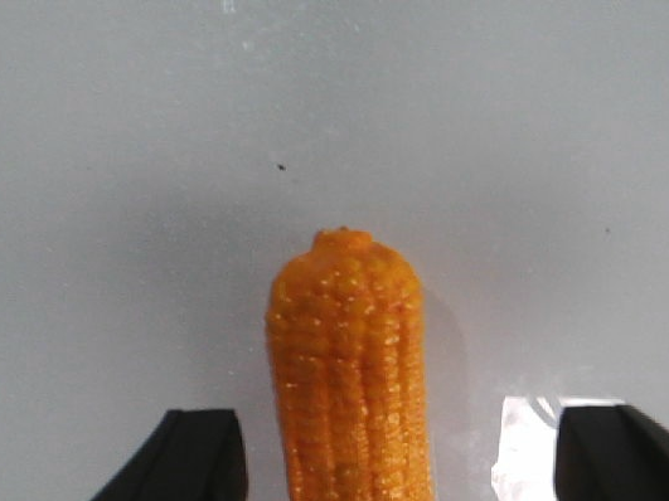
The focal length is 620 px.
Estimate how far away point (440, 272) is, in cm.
20.4
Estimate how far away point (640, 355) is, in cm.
20.1
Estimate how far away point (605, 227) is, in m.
0.199
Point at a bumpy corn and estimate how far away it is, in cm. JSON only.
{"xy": [345, 305], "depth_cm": 16.1}
